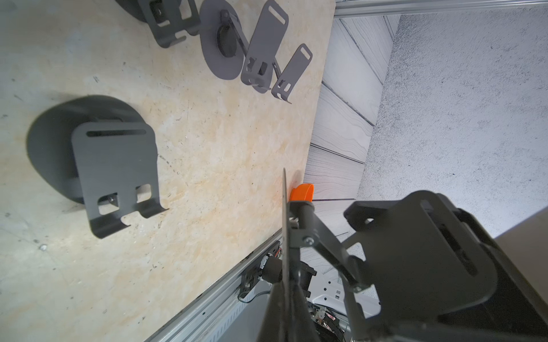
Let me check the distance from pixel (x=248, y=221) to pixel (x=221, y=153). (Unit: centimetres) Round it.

About 18 cm

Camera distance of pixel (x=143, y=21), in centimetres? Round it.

About 16 cm

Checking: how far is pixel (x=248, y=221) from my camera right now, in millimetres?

About 428 mm

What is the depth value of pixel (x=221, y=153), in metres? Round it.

About 0.29 m

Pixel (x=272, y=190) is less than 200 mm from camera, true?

No

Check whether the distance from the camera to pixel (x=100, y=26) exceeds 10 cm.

Yes

